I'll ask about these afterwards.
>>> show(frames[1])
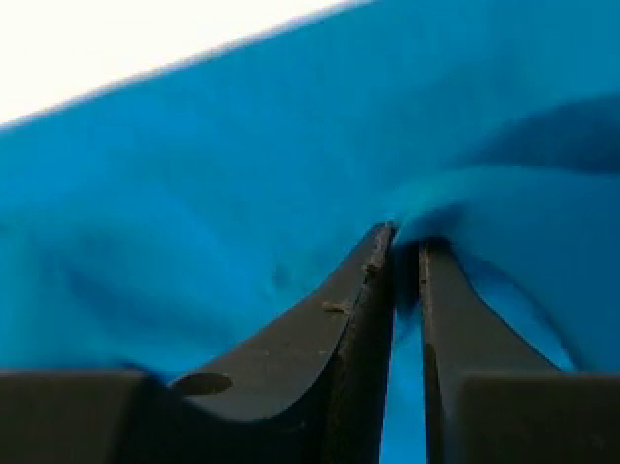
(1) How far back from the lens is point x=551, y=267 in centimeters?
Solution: 16.6 centimeters
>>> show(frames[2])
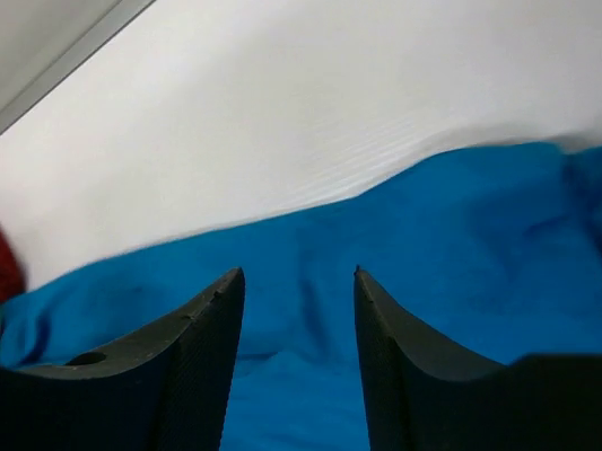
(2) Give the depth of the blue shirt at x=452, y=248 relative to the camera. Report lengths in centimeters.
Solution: 23.2 centimeters
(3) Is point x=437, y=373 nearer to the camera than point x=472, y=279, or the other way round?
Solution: point x=437, y=373
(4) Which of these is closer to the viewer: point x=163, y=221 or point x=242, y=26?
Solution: point x=242, y=26
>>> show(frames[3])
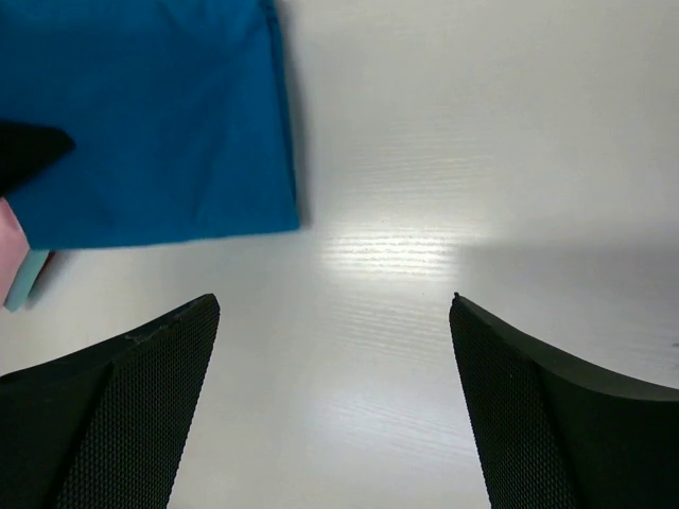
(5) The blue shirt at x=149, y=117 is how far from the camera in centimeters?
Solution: 32.2 centimeters
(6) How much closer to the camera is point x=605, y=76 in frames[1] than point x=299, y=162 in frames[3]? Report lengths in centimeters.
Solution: 20.5 centimeters
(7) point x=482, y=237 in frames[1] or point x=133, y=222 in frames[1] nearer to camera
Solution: point x=482, y=237 in frames[1]
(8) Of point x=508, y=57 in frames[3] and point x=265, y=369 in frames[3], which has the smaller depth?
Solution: point x=508, y=57 in frames[3]
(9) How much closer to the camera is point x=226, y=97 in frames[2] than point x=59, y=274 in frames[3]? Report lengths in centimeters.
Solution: 20.3 centimeters
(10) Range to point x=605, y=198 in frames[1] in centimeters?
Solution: 16.2 centimeters
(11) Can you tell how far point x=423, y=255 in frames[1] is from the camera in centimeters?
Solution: 12.6 centimeters
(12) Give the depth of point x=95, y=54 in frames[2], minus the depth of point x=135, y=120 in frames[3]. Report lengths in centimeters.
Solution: 9.3 centimeters
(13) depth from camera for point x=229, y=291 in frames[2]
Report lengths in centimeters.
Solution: 12.6 centimeters
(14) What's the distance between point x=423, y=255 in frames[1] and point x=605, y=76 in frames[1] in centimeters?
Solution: 6.4 centimeters
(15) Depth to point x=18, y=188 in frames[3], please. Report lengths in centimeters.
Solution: 28.2 centimeters
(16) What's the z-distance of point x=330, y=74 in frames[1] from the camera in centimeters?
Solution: 20.5 centimeters
